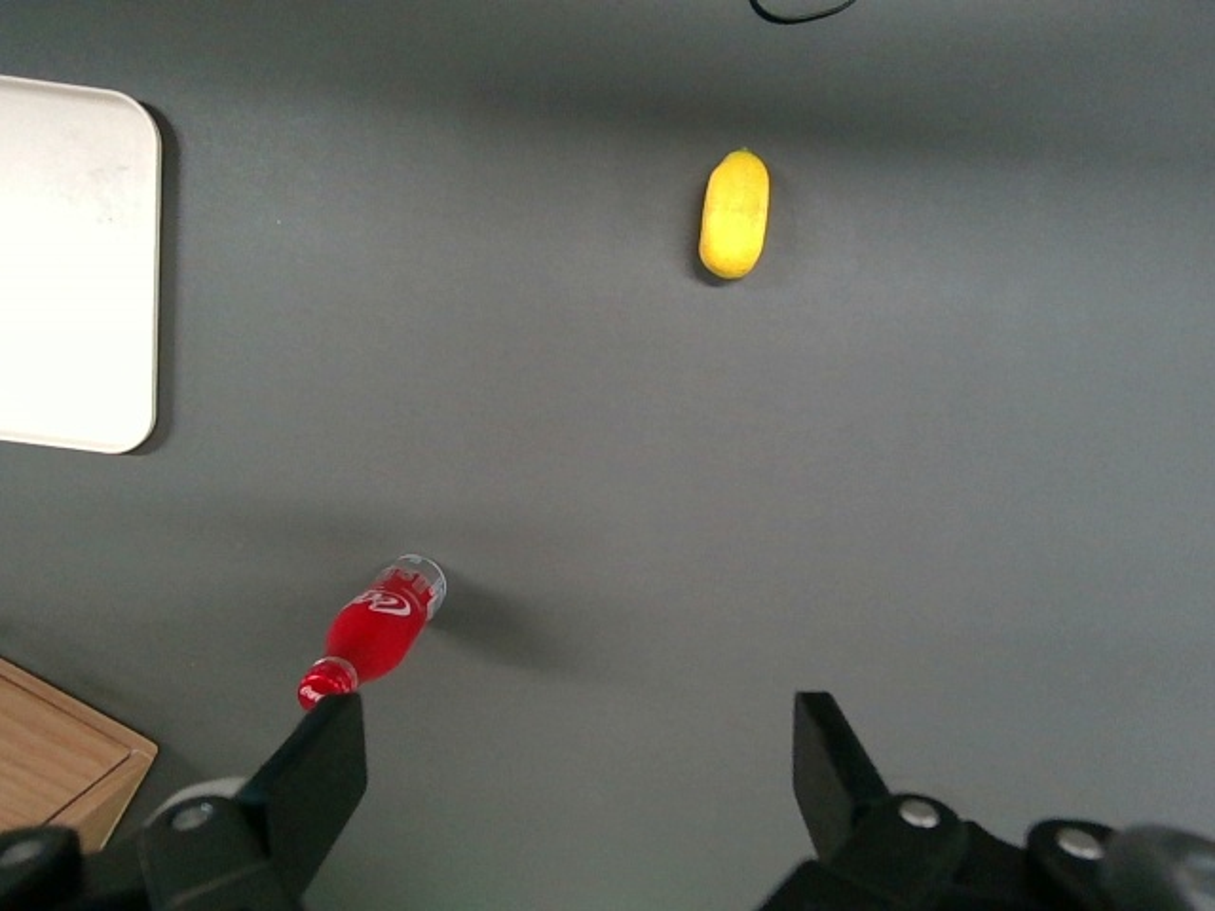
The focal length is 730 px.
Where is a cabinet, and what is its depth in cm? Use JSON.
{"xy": [56, 762], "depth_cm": 55.3}
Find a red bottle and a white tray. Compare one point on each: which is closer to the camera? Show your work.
Red bottle: pixel (374, 632), depth ≈ 46.8 cm
White tray: pixel (67, 264), depth ≈ 55.4 cm
Depths: 46.8 < 55.4
Answer: red bottle
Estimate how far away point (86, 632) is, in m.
0.604
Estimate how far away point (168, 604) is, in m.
0.600
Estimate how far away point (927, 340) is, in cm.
56.8
